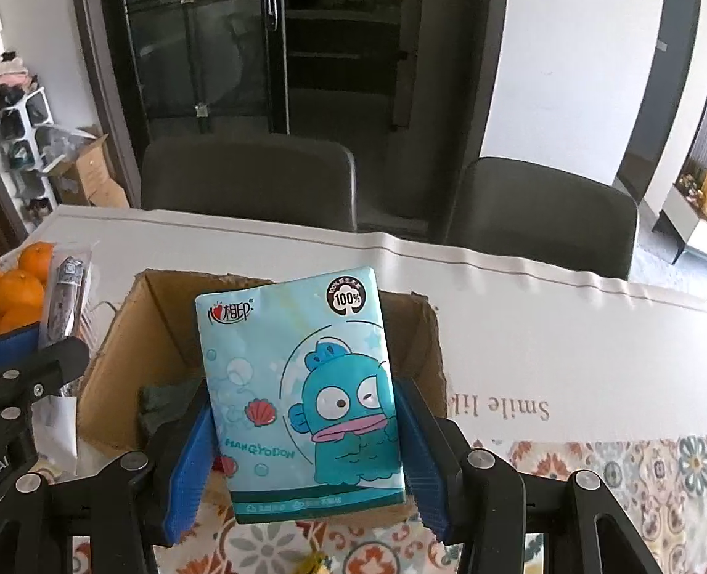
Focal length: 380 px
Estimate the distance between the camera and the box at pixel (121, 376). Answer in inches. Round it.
10 inches.
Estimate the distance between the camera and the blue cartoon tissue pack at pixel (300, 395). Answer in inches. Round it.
4 inches.
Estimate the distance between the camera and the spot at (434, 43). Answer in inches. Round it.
47 inches.
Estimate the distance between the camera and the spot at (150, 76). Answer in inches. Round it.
49 inches.
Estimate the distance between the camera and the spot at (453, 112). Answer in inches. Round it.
55 inches.
